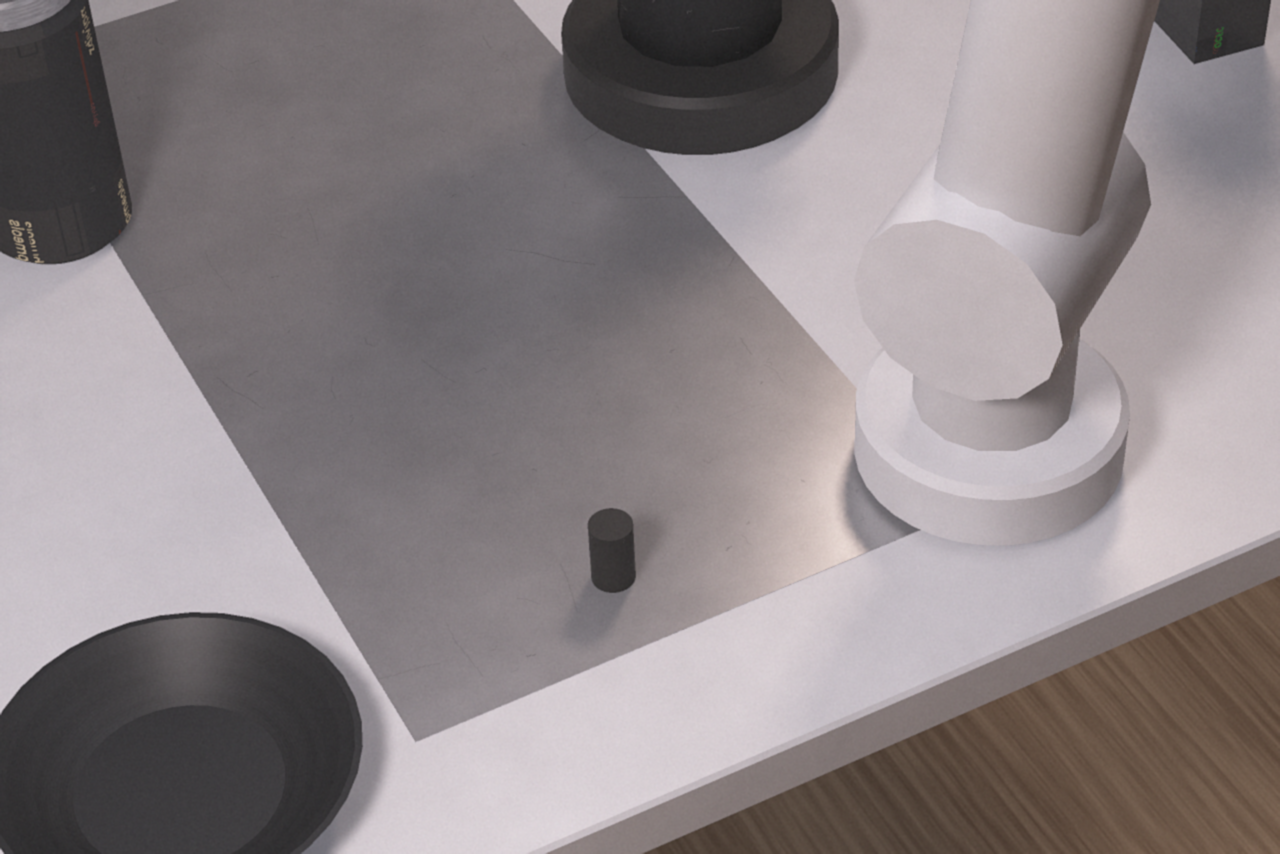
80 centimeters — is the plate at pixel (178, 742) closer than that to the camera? no
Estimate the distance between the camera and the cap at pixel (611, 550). ~109.6 centimeters
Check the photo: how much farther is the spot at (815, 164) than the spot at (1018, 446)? ~20.2 centimeters
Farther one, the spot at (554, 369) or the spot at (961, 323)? the spot at (554, 369)
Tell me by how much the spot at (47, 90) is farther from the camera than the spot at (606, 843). ~17.3 centimeters
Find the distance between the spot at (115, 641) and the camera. ~107.6 centimeters
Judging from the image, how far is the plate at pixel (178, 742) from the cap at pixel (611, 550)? ~18.9 centimeters
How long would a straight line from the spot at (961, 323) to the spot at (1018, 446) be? ~8.4 centimeters
